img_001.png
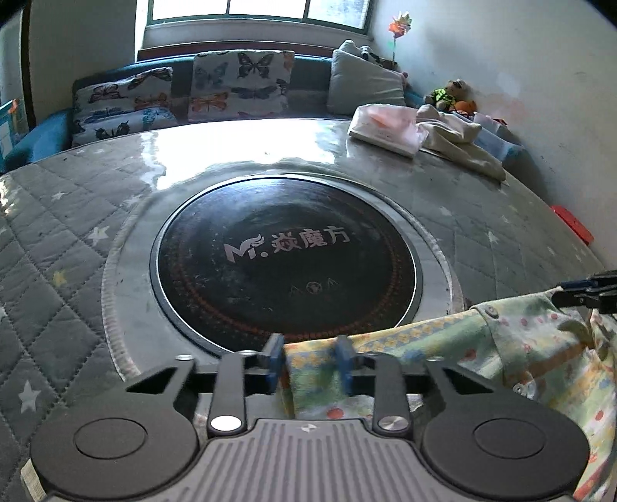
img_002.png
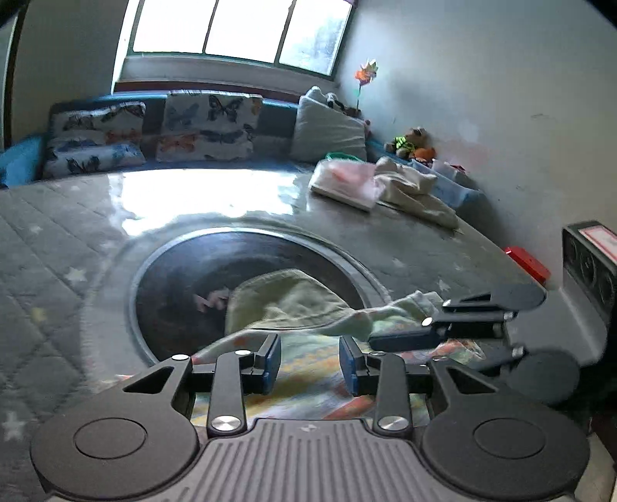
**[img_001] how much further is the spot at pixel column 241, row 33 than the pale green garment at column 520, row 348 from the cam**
153.8 centimeters

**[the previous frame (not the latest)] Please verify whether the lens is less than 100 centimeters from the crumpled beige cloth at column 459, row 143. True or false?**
True

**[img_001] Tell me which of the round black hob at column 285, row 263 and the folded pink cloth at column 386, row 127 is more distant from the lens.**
The folded pink cloth

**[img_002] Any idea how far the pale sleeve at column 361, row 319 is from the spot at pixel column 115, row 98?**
185.5 centimeters

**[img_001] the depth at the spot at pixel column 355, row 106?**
167.6 centimeters

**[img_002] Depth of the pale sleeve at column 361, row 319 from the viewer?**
25.6 centimeters

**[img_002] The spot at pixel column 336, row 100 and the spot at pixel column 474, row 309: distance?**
228.6 centimeters

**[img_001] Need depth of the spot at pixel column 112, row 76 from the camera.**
108.1 centimeters

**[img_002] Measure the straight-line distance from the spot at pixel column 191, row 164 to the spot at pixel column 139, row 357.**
152.2 centimeters

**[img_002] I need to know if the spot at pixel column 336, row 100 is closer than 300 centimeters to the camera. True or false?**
True

